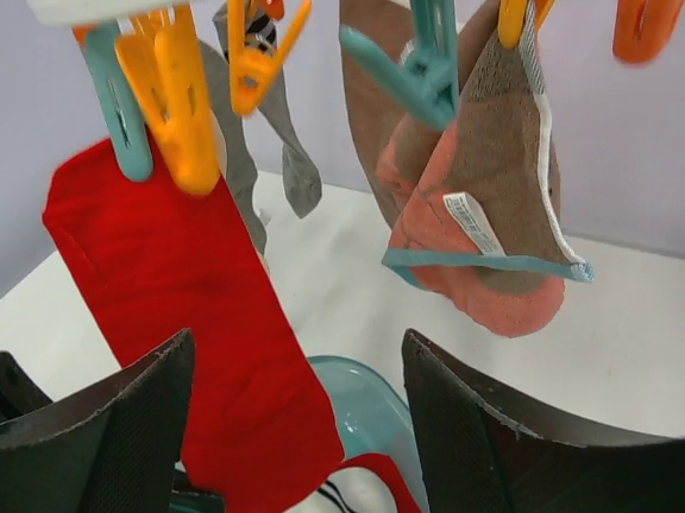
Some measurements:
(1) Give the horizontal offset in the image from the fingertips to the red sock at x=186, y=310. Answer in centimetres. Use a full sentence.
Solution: The arm's lateral step to align the jaws with the red sock at x=186, y=310 is 5.0 cm left.
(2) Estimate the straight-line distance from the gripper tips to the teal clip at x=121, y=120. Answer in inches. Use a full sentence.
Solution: Distance from the claw tips to the teal clip at x=121, y=120 is estimated at 4.3 in.
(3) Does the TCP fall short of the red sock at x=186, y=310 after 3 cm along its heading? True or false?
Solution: True
